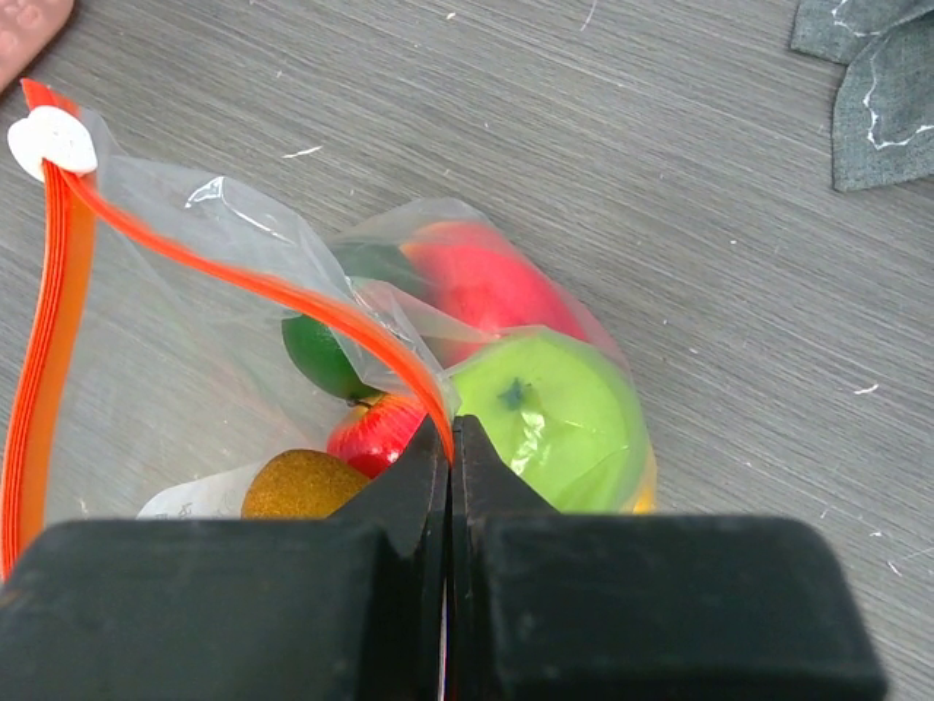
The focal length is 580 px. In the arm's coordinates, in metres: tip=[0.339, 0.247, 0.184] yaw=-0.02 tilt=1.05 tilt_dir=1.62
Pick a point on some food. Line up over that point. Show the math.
Food: pixel (302, 482)
Where the gripper would land: (490, 443)
Offset right in the picture ≈ -0.058 m
Offset up in the picture ≈ -0.017 m
Picture right, in the arm's axes = (cos(yaw), sin(yaw)) = (cos(-0.02), sin(-0.02)) = (1.000, -0.020)
Picture up, in the arm's axes = (-sin(yaw), cos(yaw)) = (0.020, 1.000)
Move = offset right × picture right + offset up × picture up = -0.058 × (1.000, -0.020) + (-0.017) × (0.020, 1.000) = (-0.058, -0.016) m
New position = tip + move = (0.339, 0.247) + (-0.058, -0.016) = (0.281, 0.231) m
Distance to move = √((-0.058)² + (-0.016)²) = 0.060 m
Lined up before the move (within 0.02 m)? 0.060 ≥ 0.02, so no
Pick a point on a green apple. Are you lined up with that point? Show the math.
Green apple: pixel (559, 412)
Where the gripper would land: (490, 443)
Offset right in the picture ≈ 0.032 m
Offset up in the picture ≈ 0.009 m
Picture right, in the arm's axes = (cos(yaw), sin(yaw)) = (cos(-0.02), sin(-0.02)) = (1.000, -0.020)
Picture up, in the arm's axes = (-sin(yaw), cos(yaw)) = (0.020, 1.000)
Move = offset right × picture right + offset up × picture up = 0.032 × (1.000, -0.020) + 0.009 × (0.020, 1.000) = (0.032, 0.008) m
New position = tip + move = (0.339, 0.247) + (0.032, 0.008) = (0.371, 0.255) m
Distance to move = √(0.032² + 0.008²) = 0.033 m
Lined up (within 0.02 m)? 0.033 ≥ 0.02, so no
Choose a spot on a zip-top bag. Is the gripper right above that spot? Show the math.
Zip-top bag: pixel (228, 364)
Where the gripper would land: (490, 443)
Offset right in the picture ≈ -0.153 m
Offset up in the picture ≈ 0.046 m
Picture right, in the arm's axes = (cos(yaw), sin(yaw)) = (cos(-0.02), sin(-0.02)) = (1.000, -0.020)
Picture up, in the arm's axes = (-sin(yaw), cos(yaw)) = (0.020, 1.000)
Move = offset right × picture right + offset up × picture up = -0.153 × (1.000, -0.020) + 0.046 × (0.020, 1.000) = (-0.152, 0.049) m
New position = tip + move = (0.339, 0.247) + (-0.152, 0.049) = (0.187, 0.296) m
Distance to move = √((-0.152)² + 0.049²) = 0.160 m
Lined up (within 0.02 m)? 0.160 ≥ 0.02, so no
